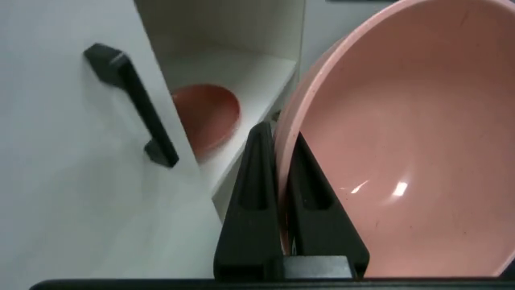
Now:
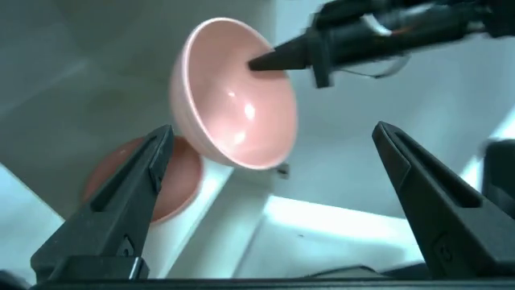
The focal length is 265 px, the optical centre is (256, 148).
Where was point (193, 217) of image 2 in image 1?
[238, 150]
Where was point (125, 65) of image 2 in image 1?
[168, 21]
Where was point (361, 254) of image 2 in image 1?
hidden
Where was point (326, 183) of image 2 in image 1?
hidden
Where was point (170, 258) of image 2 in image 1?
[222, 178]
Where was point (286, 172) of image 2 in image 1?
hidden
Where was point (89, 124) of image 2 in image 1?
hidden
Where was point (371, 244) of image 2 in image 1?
hidden
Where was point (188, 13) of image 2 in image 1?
out of view
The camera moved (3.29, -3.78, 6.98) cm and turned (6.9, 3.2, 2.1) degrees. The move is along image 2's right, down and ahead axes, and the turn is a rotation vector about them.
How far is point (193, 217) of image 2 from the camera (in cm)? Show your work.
Same point in image 1: (238, 150)
Lens distortion: small
Corrected for the turn = (238, 150) rotated by (-6.9, -3.2, -2.1) degrees = (224, 183)
Shift in y = 183 − 217 = -34 px
Pixels from centre = 183 − 148 = 35 px
Depth = (focal length × move down − pixels from centre × move ahead) / shift = (265 × (-3.78) − 35 × 6.98) / (-34) = (-1001.7 − 244.3) / (-34) = -1246 / (-34) = 36.6 cm
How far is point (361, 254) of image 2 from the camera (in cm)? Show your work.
Same point in image 1: hidden, so can't triangulate
Depth by eye ≈ 71.1 cm
